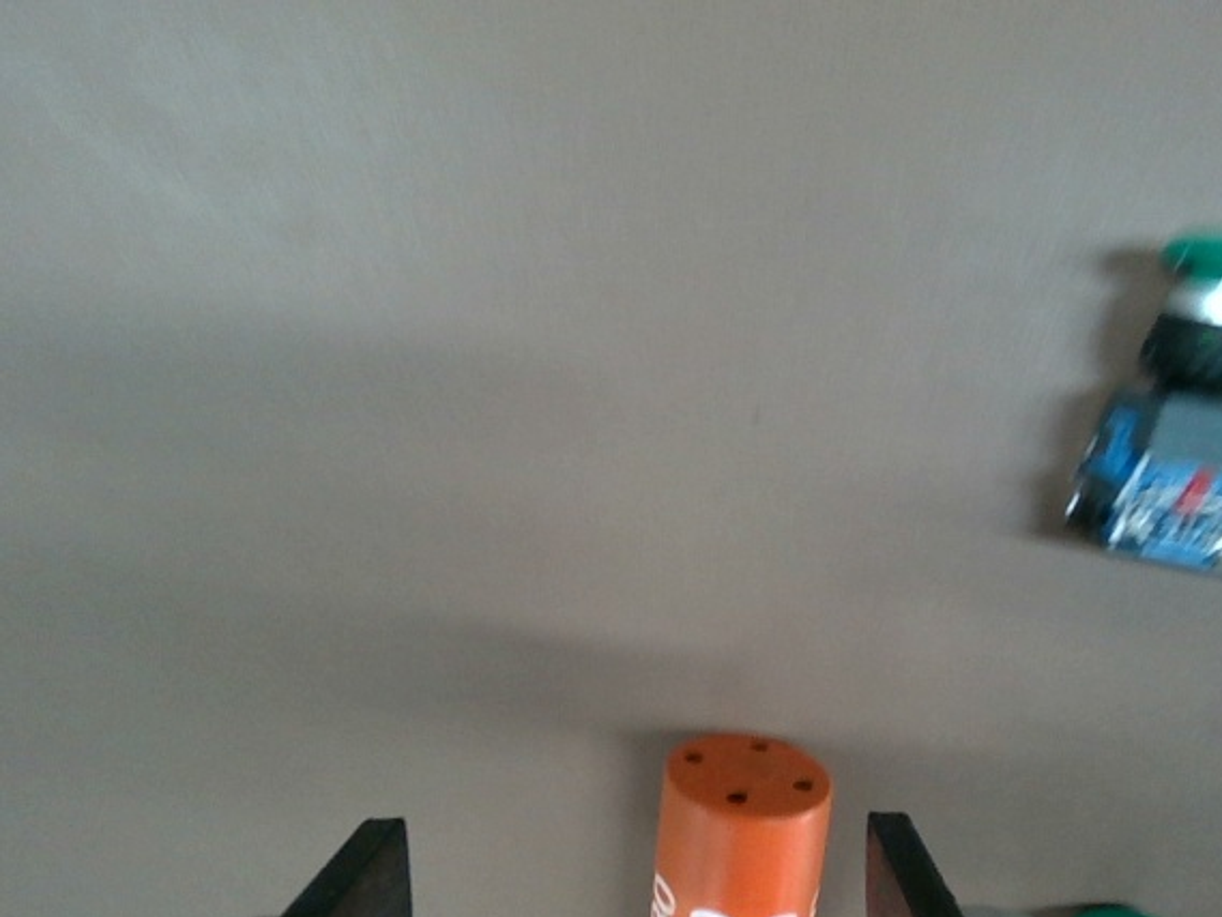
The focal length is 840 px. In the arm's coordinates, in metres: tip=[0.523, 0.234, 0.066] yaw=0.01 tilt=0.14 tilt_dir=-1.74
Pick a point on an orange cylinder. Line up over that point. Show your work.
Orange cylinder: at (746, 799)
Where the gripper would land: (664, 684)
Error right in the image ~ 0.023 m
Error up in the image ~ -0.017 m
Image right, in the arm's axes = (cos(yaw), sin(yaw)) = (cos(0.01), sin(0.01)) = (1.000, 0.010)
Image up, in the arm's axes = (-sin(yaw), cos(yaw)) = (-0.010, 1.000)
Move = error right * image right + error up * image up = 0.023 * (1.000, 0.010) + (-0.017) * (-0.010, 1.000) = (0.023, -0.017) m
Target = tip + move = (0.523, 0.234) + (0.023, -0.017) = (0.546, 0.217) m
Distance to move = sqrt(0.023**2 + (-0.017)**2) = 0.029 m
Already lined up (within 0.02 m)? 0.029 >= 0.02, so no
